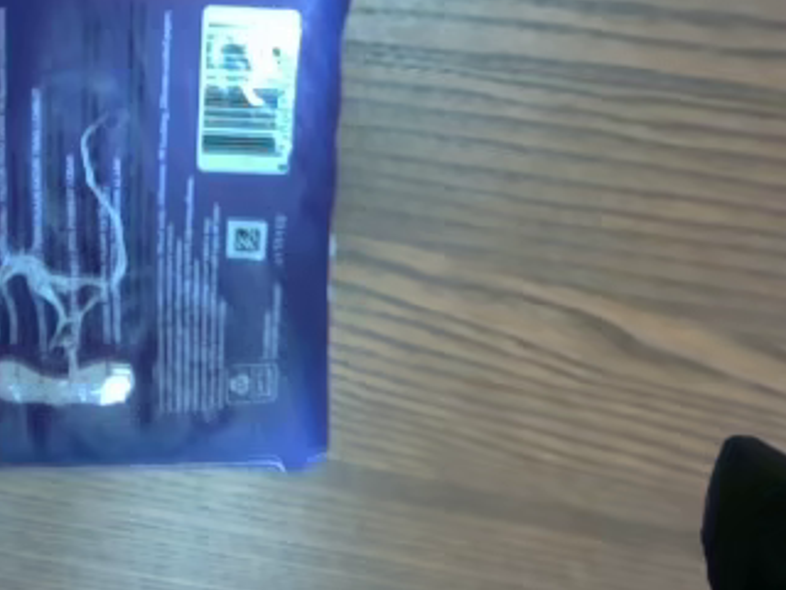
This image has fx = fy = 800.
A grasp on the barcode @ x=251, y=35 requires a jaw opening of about 1.8cm.
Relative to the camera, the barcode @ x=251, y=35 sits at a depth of 15.5cm.
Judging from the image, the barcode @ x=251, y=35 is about 3.2cm long.
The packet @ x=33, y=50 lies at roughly 14.9cm from the camera.
